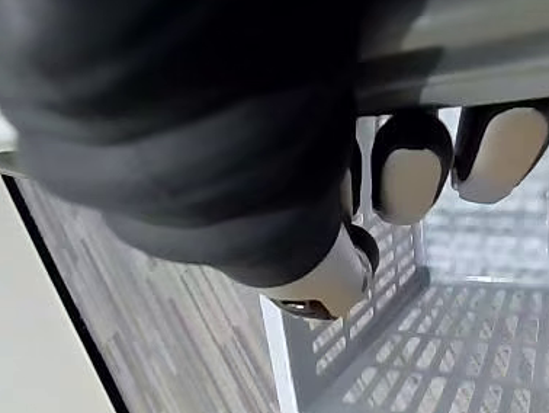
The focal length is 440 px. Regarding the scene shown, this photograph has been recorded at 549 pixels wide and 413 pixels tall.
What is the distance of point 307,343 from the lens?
0.275 m

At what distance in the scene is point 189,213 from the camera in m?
0.064

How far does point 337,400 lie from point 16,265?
141.5 cm

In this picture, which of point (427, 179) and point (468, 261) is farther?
point (468, 261)

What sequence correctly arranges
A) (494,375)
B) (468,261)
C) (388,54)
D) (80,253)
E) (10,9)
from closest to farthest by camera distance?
(10,9), (388,54), (494,375), (468,261), (80,253)

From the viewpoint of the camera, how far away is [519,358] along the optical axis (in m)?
0.265

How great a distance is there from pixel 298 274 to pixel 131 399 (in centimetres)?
124.4

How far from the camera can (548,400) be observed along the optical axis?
228 millimetres

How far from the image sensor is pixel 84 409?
1302mm

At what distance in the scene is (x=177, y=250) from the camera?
7.6 centimetres

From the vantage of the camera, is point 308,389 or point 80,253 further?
point 80,253

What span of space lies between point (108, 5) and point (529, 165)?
3.58 inches

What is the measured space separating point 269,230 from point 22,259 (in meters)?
1.582

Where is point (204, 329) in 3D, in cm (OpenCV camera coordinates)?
(-14.3, 25.2, 90.0)

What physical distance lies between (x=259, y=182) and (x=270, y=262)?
22 millimetres

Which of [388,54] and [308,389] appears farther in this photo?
[308,389]

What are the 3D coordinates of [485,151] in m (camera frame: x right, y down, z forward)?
(0.047, -0.012, 0.094)

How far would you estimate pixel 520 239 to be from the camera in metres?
0.344

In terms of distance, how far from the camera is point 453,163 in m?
0.100

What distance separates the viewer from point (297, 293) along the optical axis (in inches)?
3.74

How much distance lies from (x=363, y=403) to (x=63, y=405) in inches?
50.48

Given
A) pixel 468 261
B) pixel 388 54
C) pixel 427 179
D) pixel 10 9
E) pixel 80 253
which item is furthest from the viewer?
pixel 80 253

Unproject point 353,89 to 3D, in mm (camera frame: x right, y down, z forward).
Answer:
(12, -18, 68)
